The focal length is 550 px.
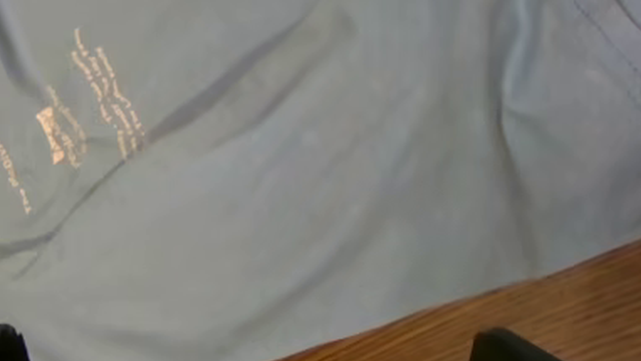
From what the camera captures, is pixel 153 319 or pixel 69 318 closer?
pixel 153 319

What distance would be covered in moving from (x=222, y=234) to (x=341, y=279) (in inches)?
2.77

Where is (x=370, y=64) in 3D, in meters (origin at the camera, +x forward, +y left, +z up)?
(0.243, -0.021, 0.051)

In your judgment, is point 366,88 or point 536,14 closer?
point 536,14

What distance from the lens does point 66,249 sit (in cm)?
35.1

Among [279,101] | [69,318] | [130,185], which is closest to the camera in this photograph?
[279,101]

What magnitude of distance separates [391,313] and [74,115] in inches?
8.86

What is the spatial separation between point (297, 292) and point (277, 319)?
0.021 m

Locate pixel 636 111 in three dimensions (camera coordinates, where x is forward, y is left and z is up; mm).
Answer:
(205, -110, 24)

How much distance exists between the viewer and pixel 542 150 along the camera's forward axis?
22.0 centimetres

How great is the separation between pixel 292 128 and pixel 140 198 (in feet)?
0.368

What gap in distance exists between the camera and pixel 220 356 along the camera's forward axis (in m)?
0.306

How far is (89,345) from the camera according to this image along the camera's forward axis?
13.93 inches

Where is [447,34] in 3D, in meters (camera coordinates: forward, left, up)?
(0.227, -0.051, 0.060)

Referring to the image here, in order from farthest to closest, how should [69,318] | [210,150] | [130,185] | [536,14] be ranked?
1. [69,318]
2. [130,185]
3. [210,150]
4. [536,14]

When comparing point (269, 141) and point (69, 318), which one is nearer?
point (269, 141)

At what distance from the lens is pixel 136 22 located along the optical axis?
0.295 metres

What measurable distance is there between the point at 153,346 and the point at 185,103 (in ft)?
0.498

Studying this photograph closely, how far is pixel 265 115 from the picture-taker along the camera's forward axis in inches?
10.62

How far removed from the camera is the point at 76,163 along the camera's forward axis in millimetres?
334

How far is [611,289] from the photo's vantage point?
0.723 ft

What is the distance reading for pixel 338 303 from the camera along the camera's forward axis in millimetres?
269

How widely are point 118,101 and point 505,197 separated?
21.6 cm
